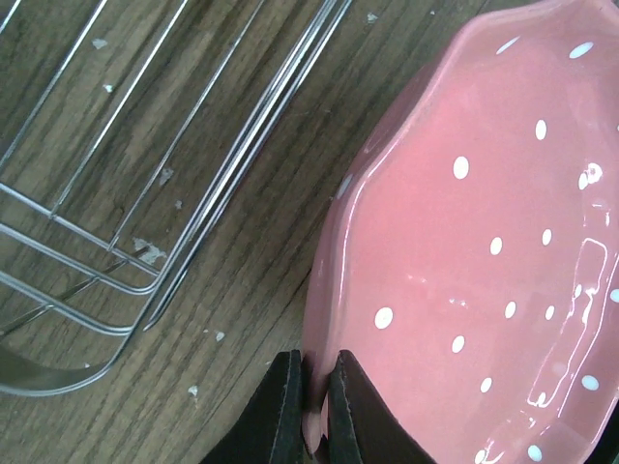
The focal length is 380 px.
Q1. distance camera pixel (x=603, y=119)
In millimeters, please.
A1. 147 mm

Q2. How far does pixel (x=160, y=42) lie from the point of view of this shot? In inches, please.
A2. 7.7 in

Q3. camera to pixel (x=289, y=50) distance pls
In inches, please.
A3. 8.0 in

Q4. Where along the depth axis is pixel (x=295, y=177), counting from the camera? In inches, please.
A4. 8.1 in

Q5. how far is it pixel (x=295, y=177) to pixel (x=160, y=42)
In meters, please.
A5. 0.100 m

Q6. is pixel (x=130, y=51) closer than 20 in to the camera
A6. yes

